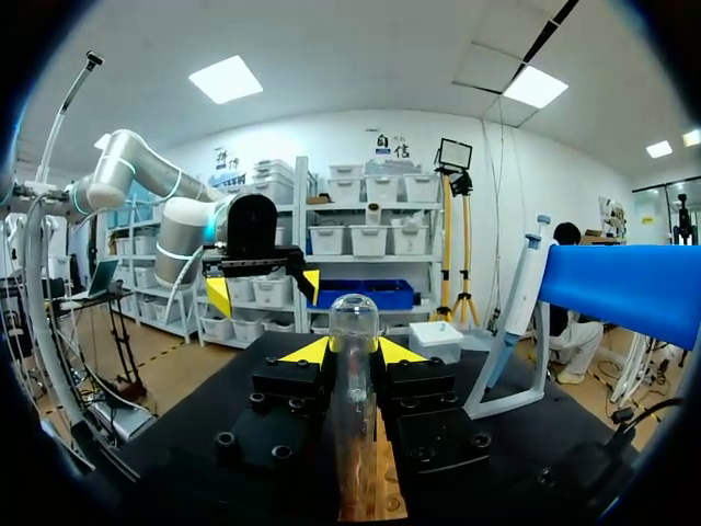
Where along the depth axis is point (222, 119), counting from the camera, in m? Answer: 2.18 m
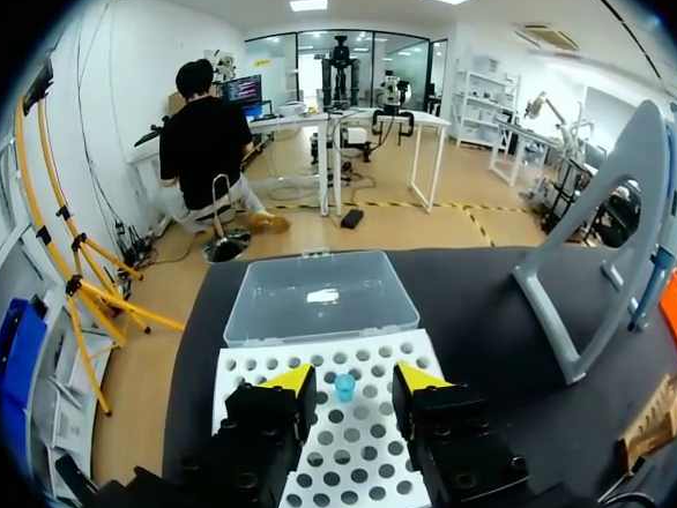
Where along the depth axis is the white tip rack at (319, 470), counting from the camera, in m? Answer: 0.08 m
